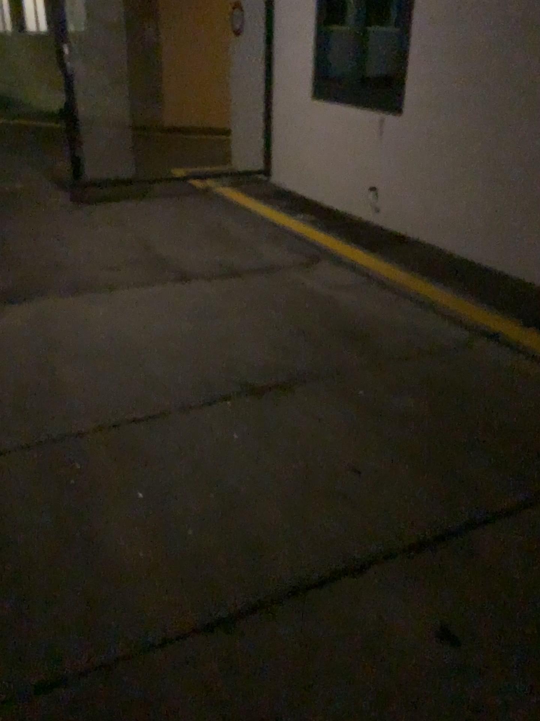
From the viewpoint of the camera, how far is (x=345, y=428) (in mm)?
2588

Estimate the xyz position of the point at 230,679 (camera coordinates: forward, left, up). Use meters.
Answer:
(1.50, 0.09, -0.81)

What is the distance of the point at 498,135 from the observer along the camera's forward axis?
412 cm

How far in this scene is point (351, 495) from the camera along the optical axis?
2172mm

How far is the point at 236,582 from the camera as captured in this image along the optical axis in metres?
1.80

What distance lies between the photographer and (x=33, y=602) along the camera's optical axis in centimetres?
173

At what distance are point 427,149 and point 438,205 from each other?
17.5 inches

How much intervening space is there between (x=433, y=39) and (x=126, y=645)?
4546mm

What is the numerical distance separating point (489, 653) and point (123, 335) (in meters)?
2.55

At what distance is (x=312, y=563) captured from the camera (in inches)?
73.6

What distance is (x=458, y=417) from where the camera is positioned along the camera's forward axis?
8.81ft

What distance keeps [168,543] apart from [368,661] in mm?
720

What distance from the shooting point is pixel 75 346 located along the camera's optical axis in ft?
11.0

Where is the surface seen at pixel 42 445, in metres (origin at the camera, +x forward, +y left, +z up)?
(2.48, 0.93, -0.38)

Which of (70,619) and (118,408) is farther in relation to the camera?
(118,408)

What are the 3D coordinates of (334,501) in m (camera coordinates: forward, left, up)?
(2.14, -0.23, -0.52)

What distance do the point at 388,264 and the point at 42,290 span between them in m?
2.59

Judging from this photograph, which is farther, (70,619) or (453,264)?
(453,264)

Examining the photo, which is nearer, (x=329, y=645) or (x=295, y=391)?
(x=329, y=645)

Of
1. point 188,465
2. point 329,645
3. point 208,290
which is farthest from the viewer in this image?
point 208,290

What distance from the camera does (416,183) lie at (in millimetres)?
4914

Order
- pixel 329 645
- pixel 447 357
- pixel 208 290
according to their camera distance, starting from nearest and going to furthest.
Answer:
1. pixel 329 645
2. pixel 447 357
3. pixel 208 290

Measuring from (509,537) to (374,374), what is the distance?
1.22 meters
